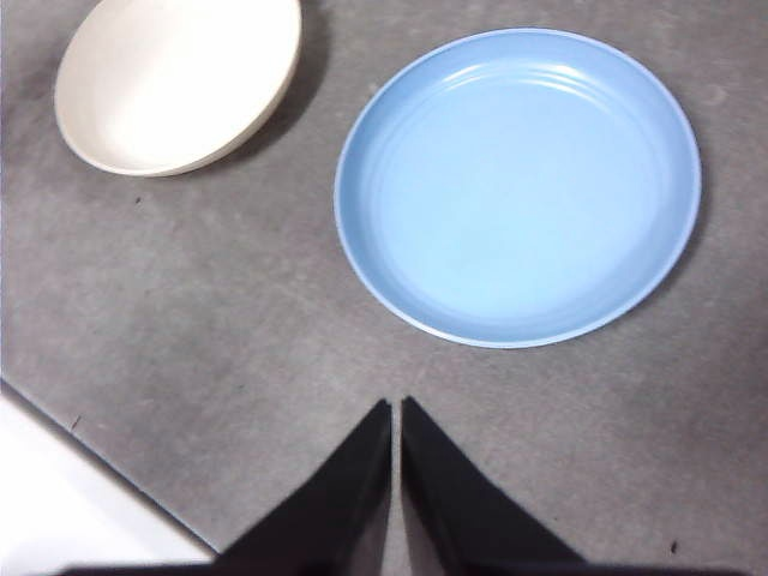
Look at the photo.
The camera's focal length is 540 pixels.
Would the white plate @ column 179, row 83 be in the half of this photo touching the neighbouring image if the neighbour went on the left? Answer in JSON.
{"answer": "yes"}
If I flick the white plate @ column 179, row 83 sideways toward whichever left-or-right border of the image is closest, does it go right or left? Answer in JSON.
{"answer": "left"}
